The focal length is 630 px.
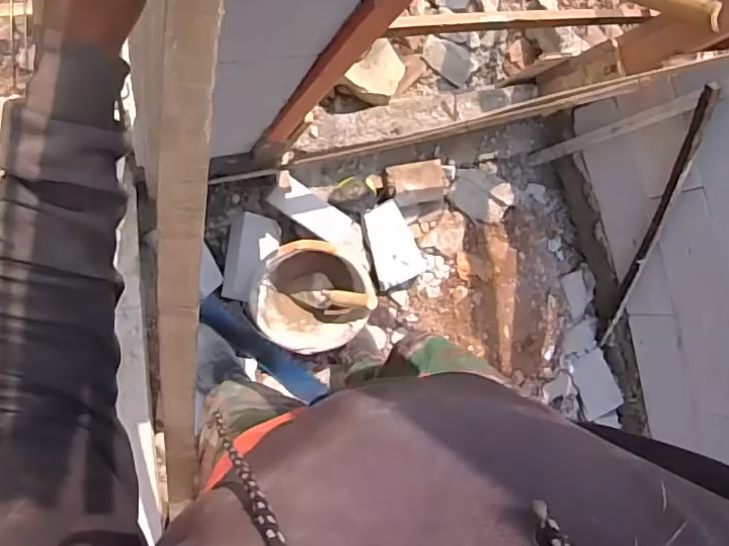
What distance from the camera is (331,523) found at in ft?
0.915

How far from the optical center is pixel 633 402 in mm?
1807

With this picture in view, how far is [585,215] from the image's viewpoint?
174.5 cm

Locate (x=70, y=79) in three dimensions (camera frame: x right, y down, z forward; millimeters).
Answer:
(-158, -100, 296)

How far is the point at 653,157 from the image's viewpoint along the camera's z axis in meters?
1.400

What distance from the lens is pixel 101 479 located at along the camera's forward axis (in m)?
0.321

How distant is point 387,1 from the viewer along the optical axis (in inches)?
23.73

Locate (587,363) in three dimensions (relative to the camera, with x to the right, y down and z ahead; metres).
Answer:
(0.671, 0.291, 1.802)

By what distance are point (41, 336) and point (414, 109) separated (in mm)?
1306

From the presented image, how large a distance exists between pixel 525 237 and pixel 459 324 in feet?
1.036

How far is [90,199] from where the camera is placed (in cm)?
32.8

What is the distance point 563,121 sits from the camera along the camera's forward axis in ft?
5.643

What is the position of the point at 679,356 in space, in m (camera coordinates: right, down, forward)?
(0.857, 0.255, 1.548)

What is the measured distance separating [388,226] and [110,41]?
129.6 centimetres

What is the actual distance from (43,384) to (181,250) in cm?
11.7

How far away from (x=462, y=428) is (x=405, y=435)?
0.111ft

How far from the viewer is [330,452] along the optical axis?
36.9cm
